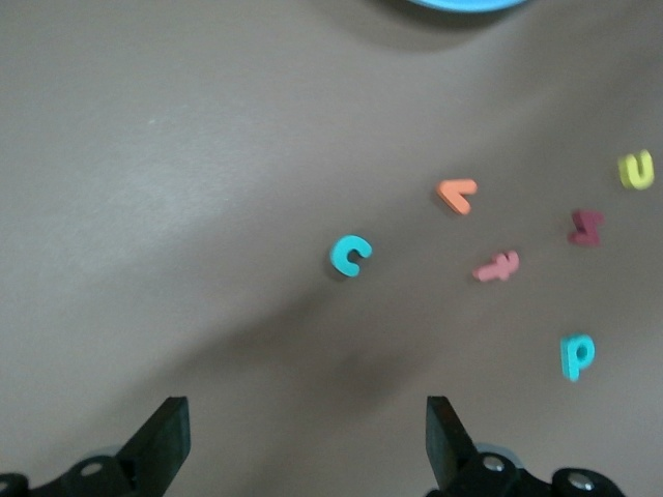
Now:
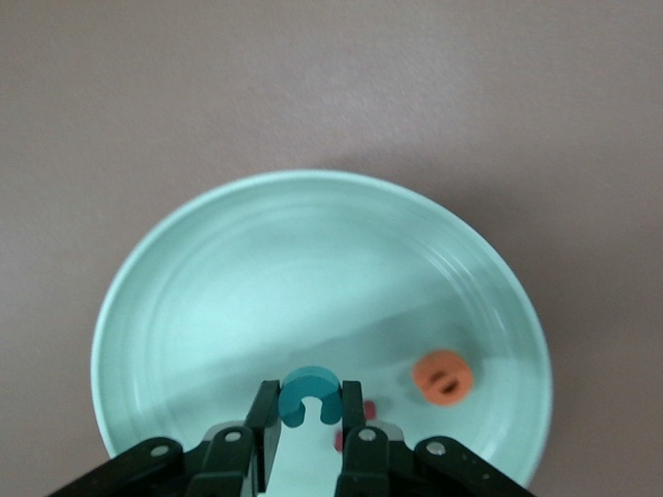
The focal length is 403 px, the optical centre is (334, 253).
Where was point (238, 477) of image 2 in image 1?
on the gripper
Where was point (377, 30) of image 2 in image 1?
out of view
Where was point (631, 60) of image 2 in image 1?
[25, 371]
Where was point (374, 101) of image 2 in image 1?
out of view
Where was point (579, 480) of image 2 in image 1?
out of view
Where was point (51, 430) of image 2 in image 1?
out of view
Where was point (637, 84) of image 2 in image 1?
[38, 385]
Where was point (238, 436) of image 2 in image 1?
on the gripper
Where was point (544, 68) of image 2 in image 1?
out of view
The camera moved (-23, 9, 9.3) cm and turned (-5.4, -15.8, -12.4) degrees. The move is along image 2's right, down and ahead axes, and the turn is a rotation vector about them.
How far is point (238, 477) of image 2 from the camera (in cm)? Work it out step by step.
Match in image 1: it moves with the camera, so can't triangulate
Depth: about 9.1 cm
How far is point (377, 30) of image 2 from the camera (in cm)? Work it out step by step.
Match in image 1: out of view, so can't triangulate
Depth: about 16.6 cm
